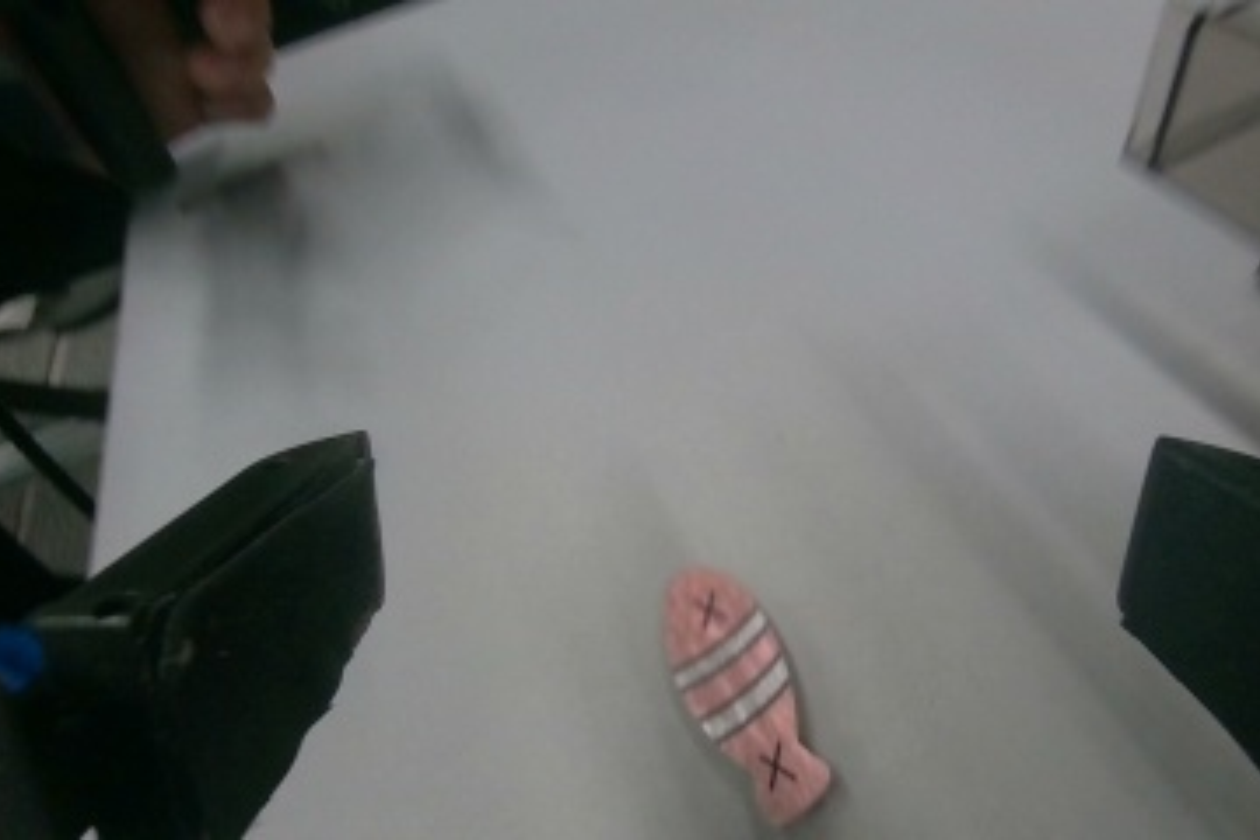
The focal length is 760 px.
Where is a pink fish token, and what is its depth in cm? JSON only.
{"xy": [726, 656], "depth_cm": 16.7}
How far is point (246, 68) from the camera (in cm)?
27.8
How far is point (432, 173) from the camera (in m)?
0.31
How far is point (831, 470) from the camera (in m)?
0.19
